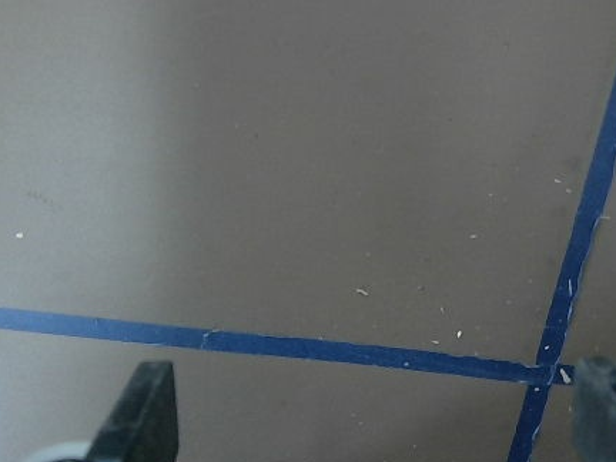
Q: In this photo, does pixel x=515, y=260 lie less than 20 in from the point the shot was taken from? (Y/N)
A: Y.
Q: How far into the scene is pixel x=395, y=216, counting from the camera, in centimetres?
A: That's 25.3 cm.
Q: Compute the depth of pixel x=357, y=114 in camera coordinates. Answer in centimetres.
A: 23.9 cm.
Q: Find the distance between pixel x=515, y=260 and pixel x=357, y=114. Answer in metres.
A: It comes to 0.085 m.
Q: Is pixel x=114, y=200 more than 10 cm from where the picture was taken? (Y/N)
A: Y.
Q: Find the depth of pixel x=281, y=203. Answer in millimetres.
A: That's 253 mm.
